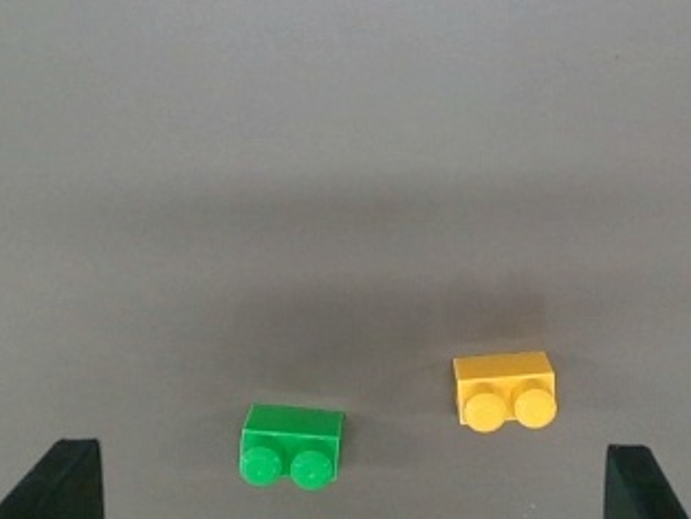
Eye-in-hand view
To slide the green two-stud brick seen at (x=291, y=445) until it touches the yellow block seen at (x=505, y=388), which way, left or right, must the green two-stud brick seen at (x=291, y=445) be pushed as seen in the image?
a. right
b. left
a
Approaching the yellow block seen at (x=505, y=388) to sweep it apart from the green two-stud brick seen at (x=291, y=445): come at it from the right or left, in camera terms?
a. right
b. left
b
